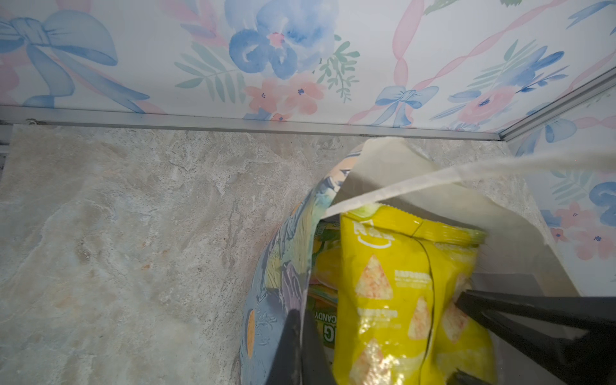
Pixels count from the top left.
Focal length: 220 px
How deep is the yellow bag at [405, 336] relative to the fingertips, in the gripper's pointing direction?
About 6 mm
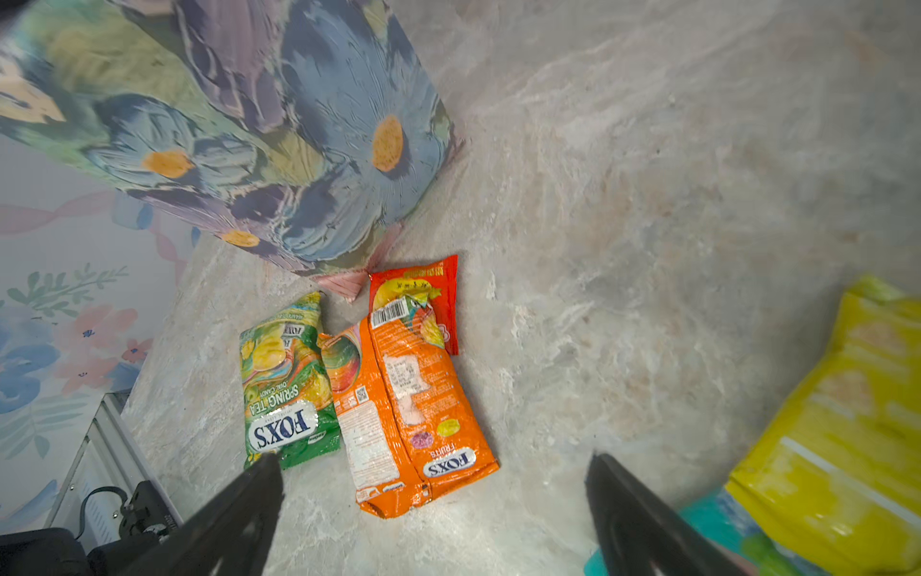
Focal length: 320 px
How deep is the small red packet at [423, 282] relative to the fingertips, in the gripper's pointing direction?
About 209 mm
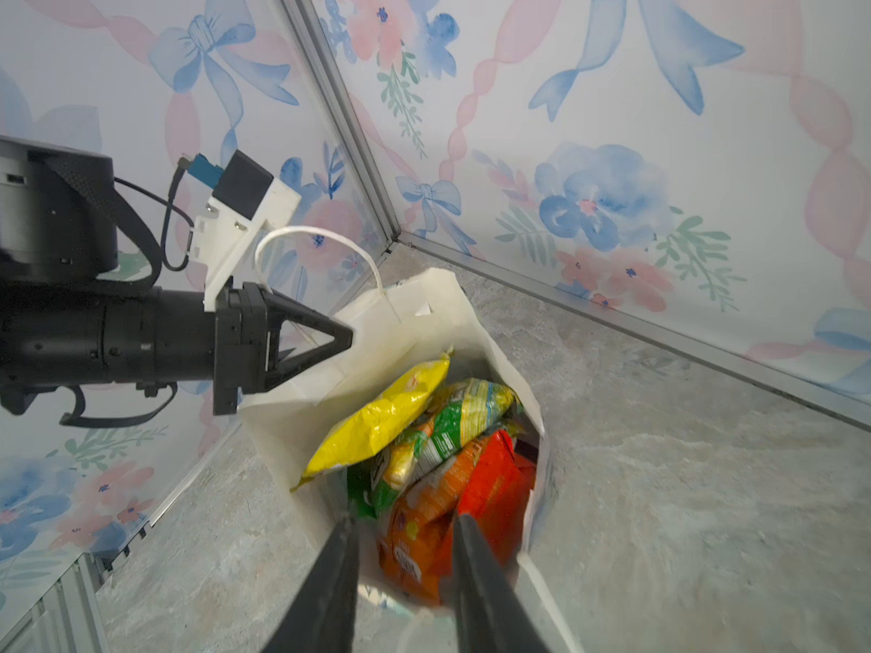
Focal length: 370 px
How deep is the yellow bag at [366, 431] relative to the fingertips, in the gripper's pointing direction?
About 140 mm
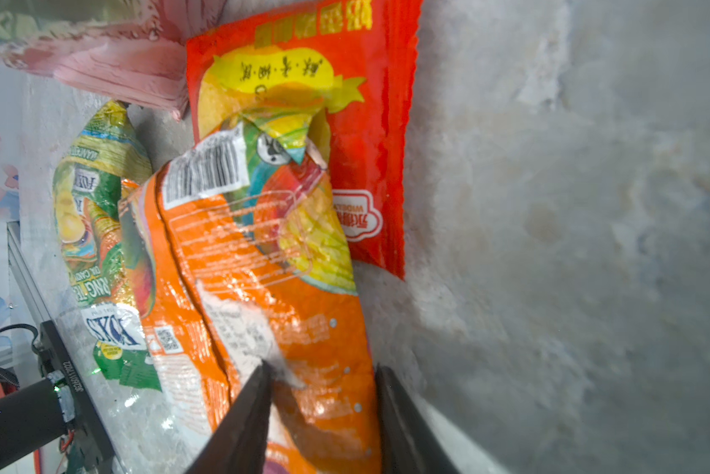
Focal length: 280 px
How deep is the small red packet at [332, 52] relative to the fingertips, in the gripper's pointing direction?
About 35 mm
